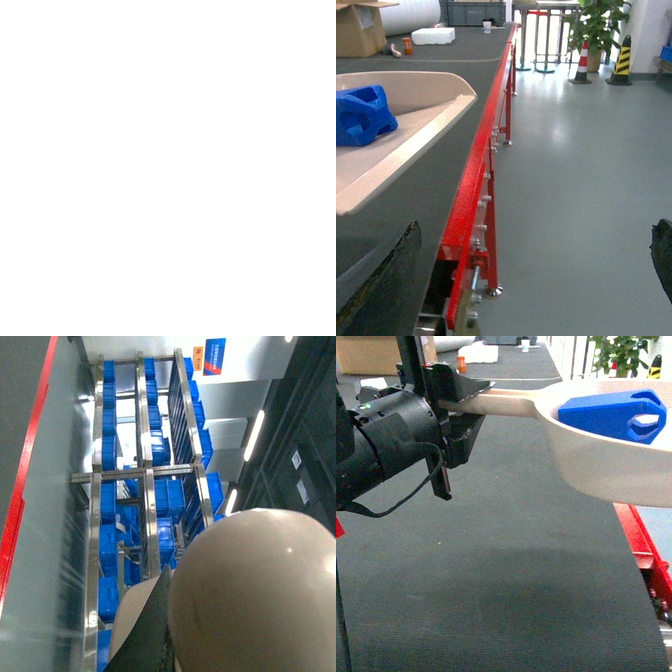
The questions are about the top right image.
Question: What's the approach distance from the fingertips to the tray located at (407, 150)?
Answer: Roughly 120 millimetres.

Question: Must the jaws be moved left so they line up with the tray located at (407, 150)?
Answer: Yep.

